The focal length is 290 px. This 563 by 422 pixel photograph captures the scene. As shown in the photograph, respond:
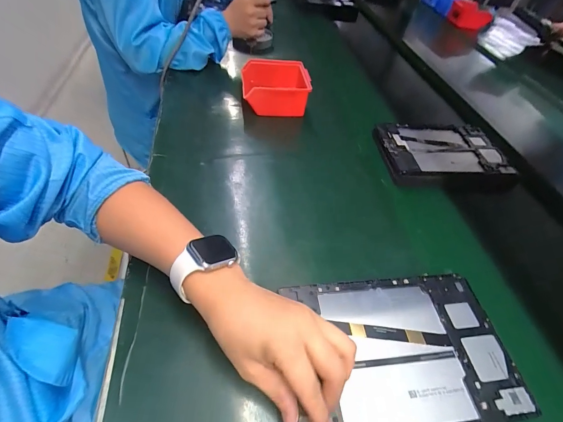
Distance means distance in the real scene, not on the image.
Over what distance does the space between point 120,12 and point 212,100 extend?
0.242 meters

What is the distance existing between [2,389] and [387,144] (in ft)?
2.001

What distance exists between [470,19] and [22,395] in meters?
1.612

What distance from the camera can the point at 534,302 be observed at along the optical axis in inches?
19.80

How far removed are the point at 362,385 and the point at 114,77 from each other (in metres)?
0.897

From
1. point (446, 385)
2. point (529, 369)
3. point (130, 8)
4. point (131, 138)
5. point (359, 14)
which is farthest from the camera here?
point (359, 14)

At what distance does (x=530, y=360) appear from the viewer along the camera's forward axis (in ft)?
1.572

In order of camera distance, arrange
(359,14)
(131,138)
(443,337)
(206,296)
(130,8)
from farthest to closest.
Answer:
(359,14) > (131,138) > (130,8) > (443,337) > (206,296)

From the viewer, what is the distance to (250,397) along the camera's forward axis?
291 millimetres

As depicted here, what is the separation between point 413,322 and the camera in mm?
330

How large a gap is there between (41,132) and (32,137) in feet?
0.034

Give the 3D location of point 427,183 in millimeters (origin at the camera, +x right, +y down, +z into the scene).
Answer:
(266, -50, 531)

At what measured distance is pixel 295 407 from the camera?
0.830 feet

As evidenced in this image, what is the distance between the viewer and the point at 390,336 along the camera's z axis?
12.64 inches

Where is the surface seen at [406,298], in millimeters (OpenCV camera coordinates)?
(147, 104, 349)

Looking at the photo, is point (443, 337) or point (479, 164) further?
point (479, 164)

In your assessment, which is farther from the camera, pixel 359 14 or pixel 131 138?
pixel 359 14

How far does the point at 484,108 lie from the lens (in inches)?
46.12

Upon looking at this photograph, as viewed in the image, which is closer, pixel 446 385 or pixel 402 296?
pixel 446 385

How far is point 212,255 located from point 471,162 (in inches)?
20.27

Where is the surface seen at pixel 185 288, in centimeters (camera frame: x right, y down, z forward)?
(-9.2, 7.4, 28.0)

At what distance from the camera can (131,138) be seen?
3.122 ft

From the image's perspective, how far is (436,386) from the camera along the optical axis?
29.3 cm
